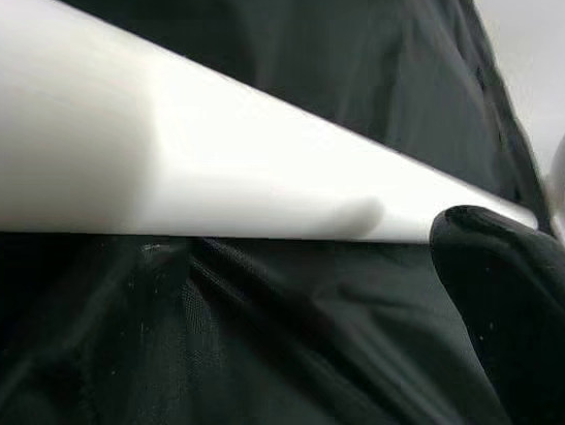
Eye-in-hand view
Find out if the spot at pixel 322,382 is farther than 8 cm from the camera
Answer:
Yes
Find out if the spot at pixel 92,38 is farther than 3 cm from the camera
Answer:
Yes
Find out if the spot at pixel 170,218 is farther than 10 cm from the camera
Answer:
No
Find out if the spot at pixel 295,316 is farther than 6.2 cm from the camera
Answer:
Yes
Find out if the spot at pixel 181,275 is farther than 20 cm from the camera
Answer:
No
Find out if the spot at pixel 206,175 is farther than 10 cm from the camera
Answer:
No
